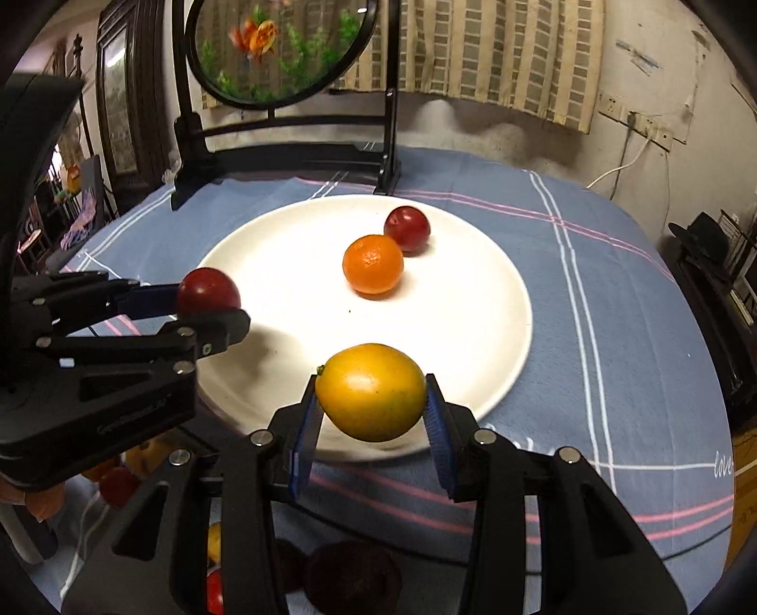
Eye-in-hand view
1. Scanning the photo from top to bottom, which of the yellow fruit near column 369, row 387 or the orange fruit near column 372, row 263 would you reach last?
The yellow fruit
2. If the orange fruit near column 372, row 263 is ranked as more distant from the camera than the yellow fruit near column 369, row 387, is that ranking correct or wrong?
Correct
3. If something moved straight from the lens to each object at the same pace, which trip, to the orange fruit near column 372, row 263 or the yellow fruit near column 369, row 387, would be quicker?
The yellow fruit
